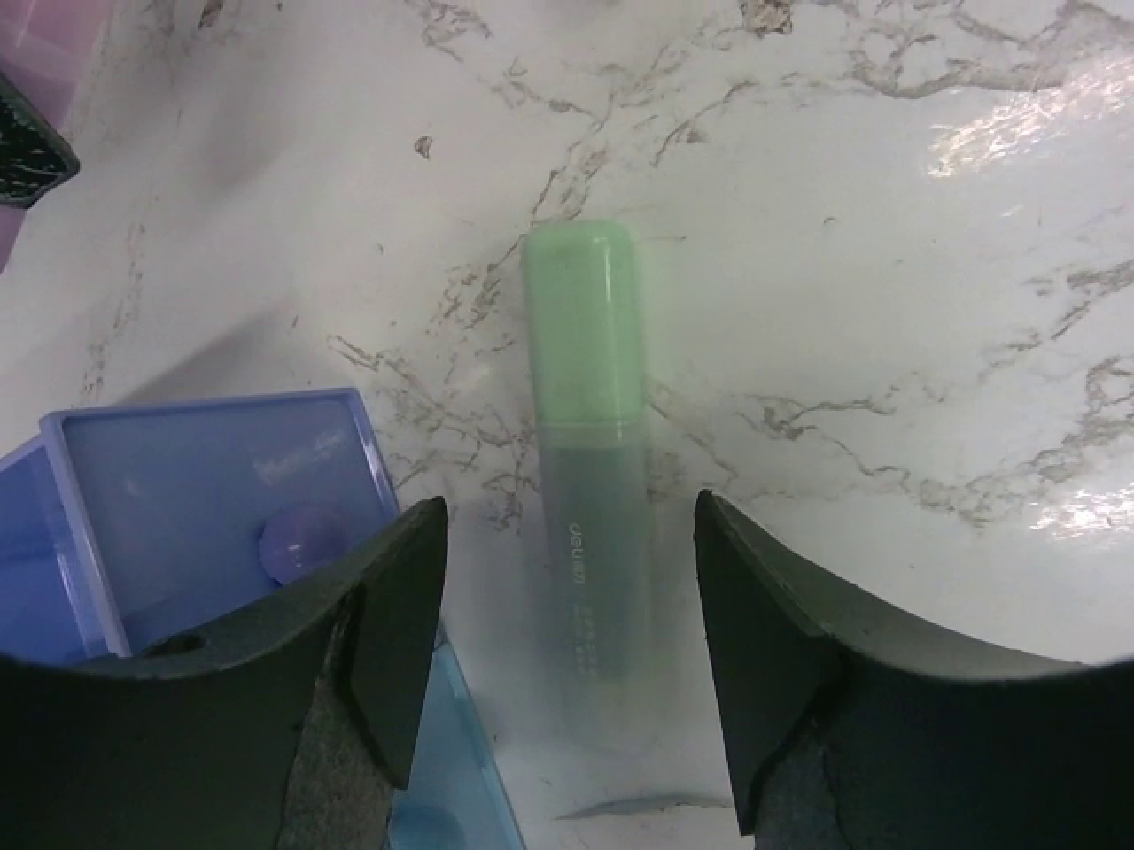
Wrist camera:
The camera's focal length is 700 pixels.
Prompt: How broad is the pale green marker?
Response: ~22 millimetres

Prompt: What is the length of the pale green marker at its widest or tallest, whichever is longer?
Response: ~102 millimetres

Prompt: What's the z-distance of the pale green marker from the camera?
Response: ~144 millimetres

